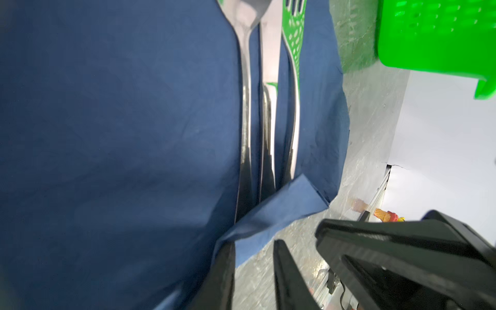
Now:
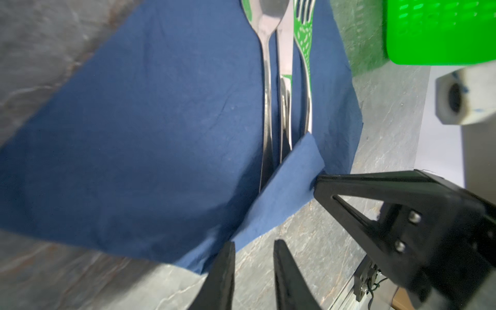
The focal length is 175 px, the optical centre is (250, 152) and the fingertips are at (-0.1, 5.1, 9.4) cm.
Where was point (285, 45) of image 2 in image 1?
[271, 43]
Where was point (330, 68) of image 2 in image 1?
[321, 72]
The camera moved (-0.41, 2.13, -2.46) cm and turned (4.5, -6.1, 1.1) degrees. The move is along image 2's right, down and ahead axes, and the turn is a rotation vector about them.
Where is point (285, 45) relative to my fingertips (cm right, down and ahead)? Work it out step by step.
Same point in image 1: (271, 43)
Lens distortion: small, but non-square pixels can throw off triangulation
Depth by eye ~ 11.6 cm
Right of the camera ~ 2.3 cm
Down from the camera ~ -6.6 cm
Offset = (right, down, depth) - fingertips = (2.3, -6.6, 11.6) - (-0.1, 5.1, 9.4) = (2.4, -11.7, 2.2) cm
Is that point where the fingertips would close? no
